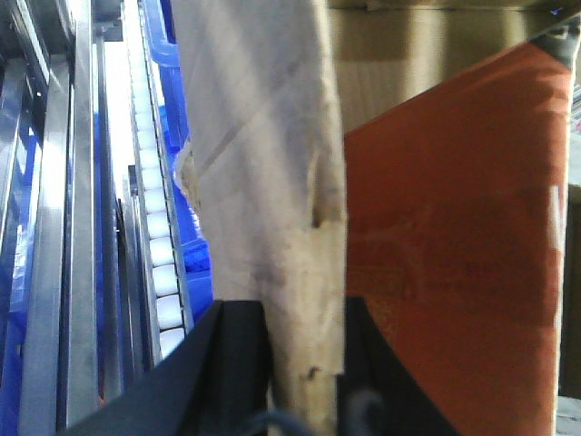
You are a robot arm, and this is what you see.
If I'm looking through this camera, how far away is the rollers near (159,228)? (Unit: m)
~0.504 metres
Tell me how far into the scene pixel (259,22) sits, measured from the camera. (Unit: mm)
~103 millimetres
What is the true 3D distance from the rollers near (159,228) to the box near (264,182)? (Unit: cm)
~42.2 centimetres
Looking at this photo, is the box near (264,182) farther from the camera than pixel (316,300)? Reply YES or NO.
YES
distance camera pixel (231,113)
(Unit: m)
~0.129 metres
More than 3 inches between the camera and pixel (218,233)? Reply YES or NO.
YES
